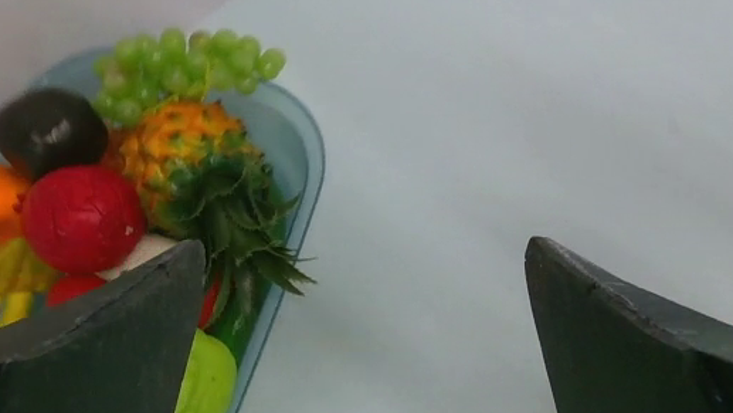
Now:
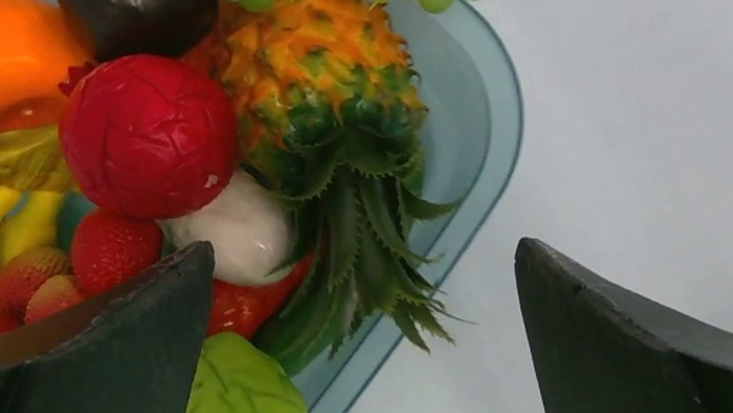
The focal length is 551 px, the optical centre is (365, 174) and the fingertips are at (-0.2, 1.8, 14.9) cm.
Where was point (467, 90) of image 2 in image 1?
[284, 133]
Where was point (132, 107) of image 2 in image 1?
[65, 194]
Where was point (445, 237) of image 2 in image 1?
[297, 223]
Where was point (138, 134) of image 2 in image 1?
[73, 208]
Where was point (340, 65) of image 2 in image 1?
[193, 139]
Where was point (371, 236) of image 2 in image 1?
[240, 230]
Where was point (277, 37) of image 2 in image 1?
[149, 136]
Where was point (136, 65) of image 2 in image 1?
[62, 172]
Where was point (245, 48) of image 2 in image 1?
[132, 151]
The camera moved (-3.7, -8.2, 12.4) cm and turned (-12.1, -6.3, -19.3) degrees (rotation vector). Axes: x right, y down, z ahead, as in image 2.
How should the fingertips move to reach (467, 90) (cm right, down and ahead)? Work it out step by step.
Match in image 1: (284, 133)
Lens distortion: small
Without the rotation = (284, 133) rotated by (12.1, 6.3, 19.3) degrees = (381, 0)
Disparity in y = 0 − 90 = -90 px
Pixels from centre = 0 − 174 = -174 px
Depth = (focal length × move down − pixels from centre × move ahead) / disparity = (551 × (-8.2) − (-174) × 12.4) / (-90) = (-4518.2 − (-2157.6)) / (-90) = -2360.6 / (-90) = 26.2 cm
Right of the camera = (x − centre x) × depth / focal length = (467 − 365) × 26.2 / 551 = 4.9 cm
Down from the camera = (y − centre y) × depth / focal length = (90 − 174) × 26.2 / 551 = -4.0 cm
From the fingertips = (right, down, depth) − fingertips = (4.9, -4.0, 26.2) − (-0.2, 1.8, 14.9) = (5.1, -5.8, 11.3) cm
Would the fingertips close on that exact spot? no
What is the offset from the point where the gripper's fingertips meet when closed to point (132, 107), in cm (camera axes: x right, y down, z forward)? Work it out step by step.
Match in image 1: (65, 194)
Lens distortion: small
Without the rotation = (65, 194) rotated by (12.1, 6.3, 19.3) degrees = (159, -9)
Disparity in y = -9 − 107 = -116 px
Pixels from centre = -9 − 174 = -183 px
Depth = (focal length × move down − pixels from centre × move ahead) / disparity = (551 × (-8.2) − (-183) × 12.4) / (-116) = (-4518.2 − (-2269.2)) / (-116) = -2249 / (-116) = 19.4 cm
Right of the camera = (x − centre x) × depth / focal length = (132 − 365) × 19.4 / 551 = -8.2 cm
Down from the camera = (y − centre y) × depth / focal length = (107 − 174) × 19.4 / 551 = -2.4 cm
From the fingertips = (right, down, depth) − fingertips = (-8.2, -2.4, 19.4) − (-0.2, 1.8, 14.9) = (-8.0, -4.2, 4.5) cm
Would the fingertips close on that exact spot? no
